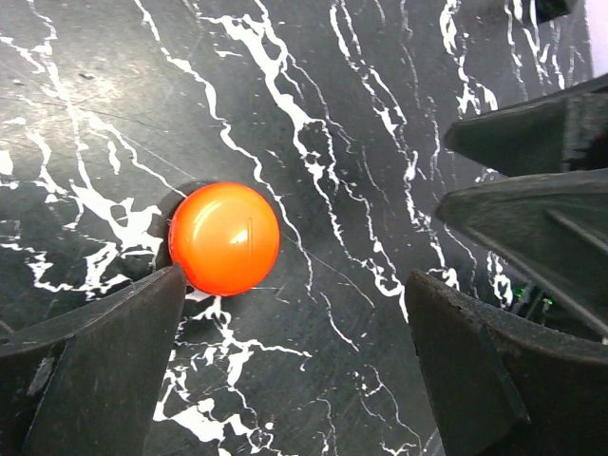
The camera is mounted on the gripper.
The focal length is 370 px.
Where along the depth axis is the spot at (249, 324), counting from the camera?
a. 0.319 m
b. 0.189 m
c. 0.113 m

b

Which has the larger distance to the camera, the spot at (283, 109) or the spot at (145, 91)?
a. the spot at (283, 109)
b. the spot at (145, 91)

a

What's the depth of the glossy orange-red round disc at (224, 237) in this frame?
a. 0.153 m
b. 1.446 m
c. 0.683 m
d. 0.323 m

a

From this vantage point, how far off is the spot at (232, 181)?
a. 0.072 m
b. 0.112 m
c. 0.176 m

c

